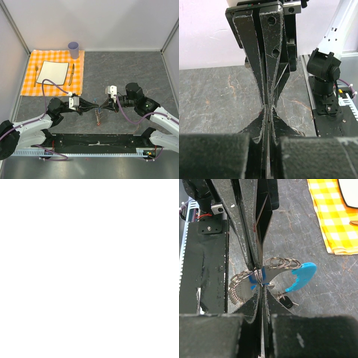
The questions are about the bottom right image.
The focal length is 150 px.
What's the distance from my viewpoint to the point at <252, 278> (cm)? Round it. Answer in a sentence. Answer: The point at <252, 278> has a depth from the camera of 15 centimeters.
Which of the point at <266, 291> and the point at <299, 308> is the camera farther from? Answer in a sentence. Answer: Of the point at <266, 291> and the point at <299, 308>, the one sitting further away is the point at <299, 308>.
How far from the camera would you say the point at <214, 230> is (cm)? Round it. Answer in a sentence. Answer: From the look of it, the point at <214, 230> is 41 centimeters from the camera.
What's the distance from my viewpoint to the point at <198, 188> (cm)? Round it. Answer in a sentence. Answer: The distance between the lens and the point at <198, 188> is 34 centimeters.
